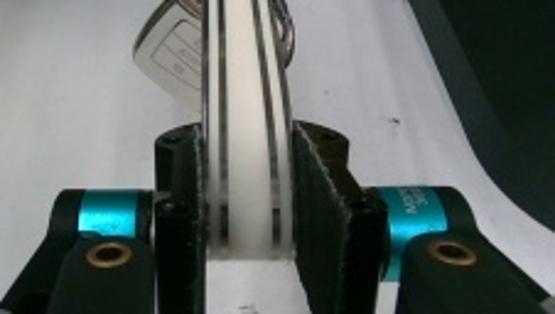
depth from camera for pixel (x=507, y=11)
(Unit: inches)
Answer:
approx. 15.7 inches
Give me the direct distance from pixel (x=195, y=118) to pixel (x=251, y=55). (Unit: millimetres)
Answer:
approx. 212 millimetres
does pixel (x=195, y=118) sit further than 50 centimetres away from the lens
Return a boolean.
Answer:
false
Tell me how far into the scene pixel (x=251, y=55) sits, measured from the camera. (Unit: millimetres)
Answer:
approx. 100 millimetres
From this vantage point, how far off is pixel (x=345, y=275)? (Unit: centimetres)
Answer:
approx. 7.6 centimetres
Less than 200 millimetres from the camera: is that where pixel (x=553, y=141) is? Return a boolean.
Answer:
false
